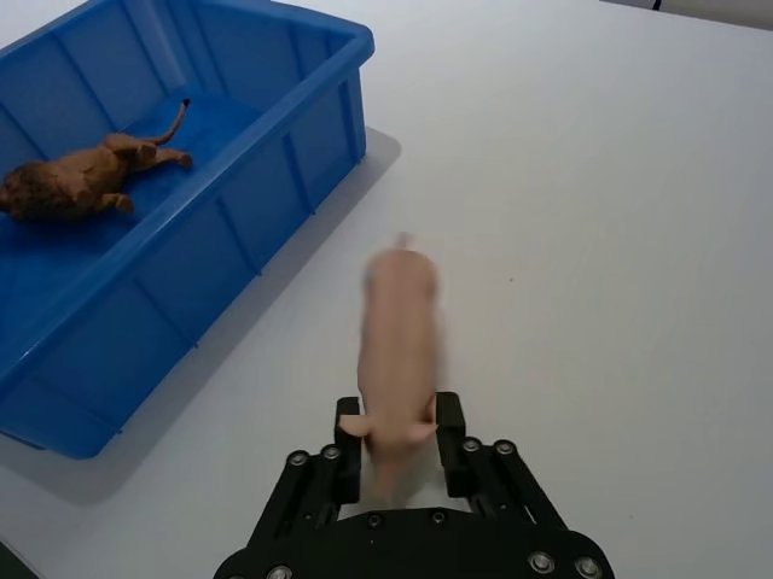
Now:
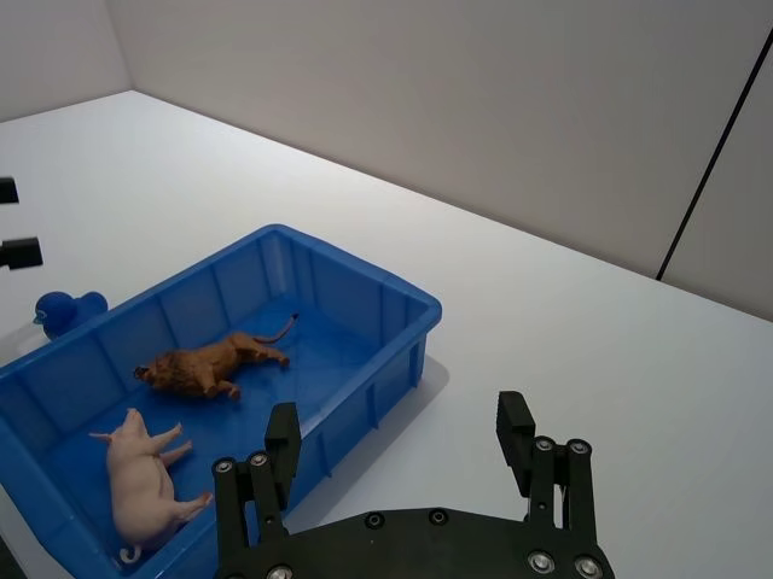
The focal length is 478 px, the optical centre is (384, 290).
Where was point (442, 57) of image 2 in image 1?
out of view
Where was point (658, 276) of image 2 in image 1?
[656, 6]
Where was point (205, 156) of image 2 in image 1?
out of view
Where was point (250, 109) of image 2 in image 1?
out of view
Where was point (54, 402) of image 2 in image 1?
out of view
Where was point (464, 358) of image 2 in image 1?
[419, 126]
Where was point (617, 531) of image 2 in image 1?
[621, 283]
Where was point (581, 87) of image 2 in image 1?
out of view
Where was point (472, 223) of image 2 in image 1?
out of view
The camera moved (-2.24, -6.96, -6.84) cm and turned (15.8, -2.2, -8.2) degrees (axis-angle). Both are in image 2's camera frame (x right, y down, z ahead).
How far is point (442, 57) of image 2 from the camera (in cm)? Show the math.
Match in image 1: out of view, so can't triangulate
Depth by eye ≈ 50.4 cm
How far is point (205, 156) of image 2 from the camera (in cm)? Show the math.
Match in image 1: out of view, so can't triangulate
Depth by eye ≈ 68.3 cm
